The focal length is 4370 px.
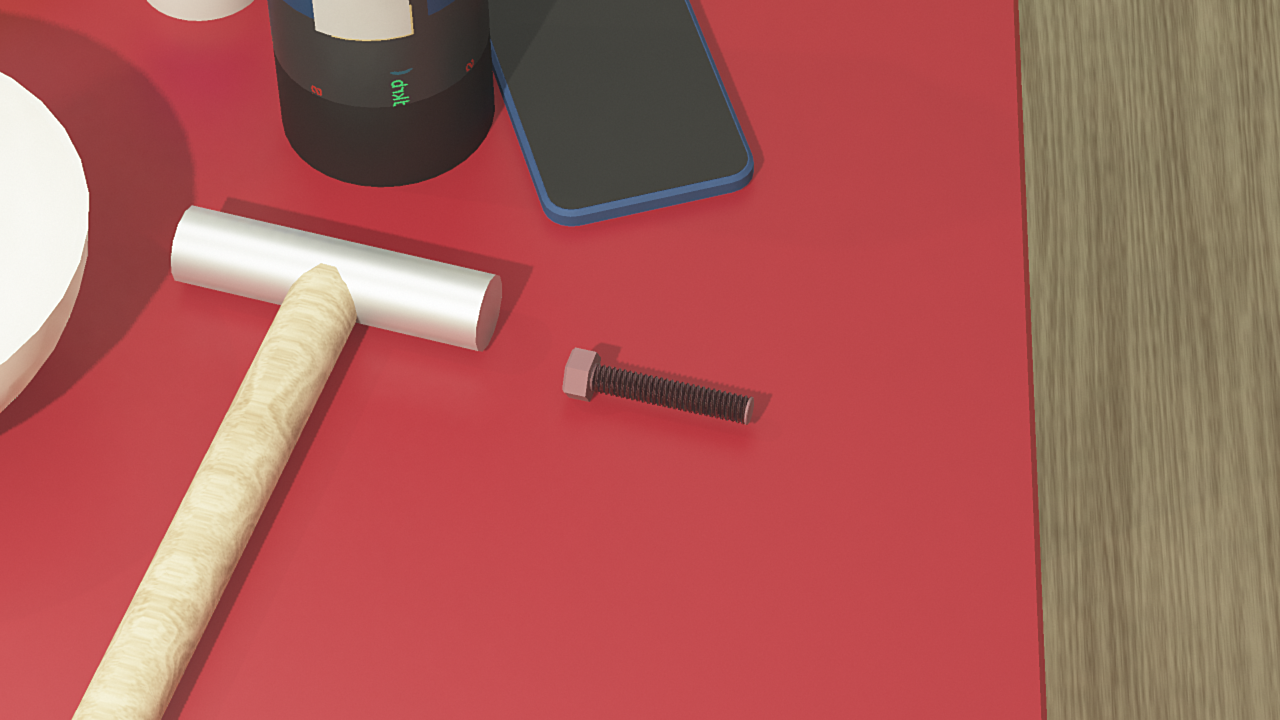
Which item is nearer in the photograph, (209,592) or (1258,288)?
(209,592)

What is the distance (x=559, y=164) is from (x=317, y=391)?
0.439 ft

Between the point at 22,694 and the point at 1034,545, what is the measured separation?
32.9 cm

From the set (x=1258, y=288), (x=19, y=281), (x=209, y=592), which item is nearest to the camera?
(x=209, y=592)

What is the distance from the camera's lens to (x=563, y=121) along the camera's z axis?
5.052ft

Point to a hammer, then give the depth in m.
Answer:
(266, 417), 1.431 m

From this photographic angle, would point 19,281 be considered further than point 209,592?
Yes

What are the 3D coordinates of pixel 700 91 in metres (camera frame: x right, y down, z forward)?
(0.021, -0.095, 1.548)

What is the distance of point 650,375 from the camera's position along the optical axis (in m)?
1.457

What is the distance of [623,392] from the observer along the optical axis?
1.458 m

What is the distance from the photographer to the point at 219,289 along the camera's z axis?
149.1cm

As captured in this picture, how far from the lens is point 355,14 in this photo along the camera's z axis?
1.469 meters

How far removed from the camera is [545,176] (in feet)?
4.995

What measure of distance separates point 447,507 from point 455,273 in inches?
3.31

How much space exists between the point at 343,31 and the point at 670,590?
225mm

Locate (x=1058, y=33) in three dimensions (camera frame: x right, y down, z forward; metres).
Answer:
(0.276, -0.216, 2.888)

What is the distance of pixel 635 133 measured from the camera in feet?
5.037

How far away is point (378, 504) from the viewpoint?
1.438m
